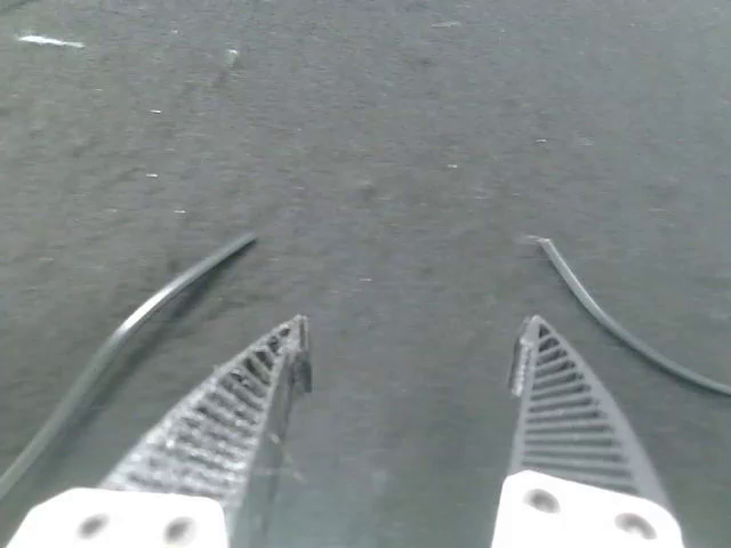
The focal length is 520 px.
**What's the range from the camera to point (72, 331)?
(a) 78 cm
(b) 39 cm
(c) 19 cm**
c

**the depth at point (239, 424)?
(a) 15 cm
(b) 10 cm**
b

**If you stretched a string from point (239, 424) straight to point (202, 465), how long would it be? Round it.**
1 cm

